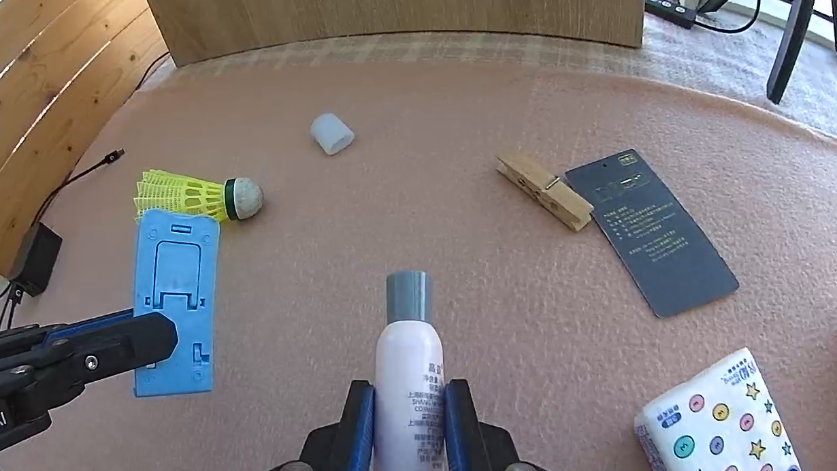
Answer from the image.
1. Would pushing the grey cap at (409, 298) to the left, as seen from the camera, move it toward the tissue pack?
no
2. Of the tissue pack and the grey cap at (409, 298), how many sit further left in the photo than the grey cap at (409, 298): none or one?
none
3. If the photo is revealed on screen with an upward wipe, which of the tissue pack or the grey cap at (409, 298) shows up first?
the tissue pack
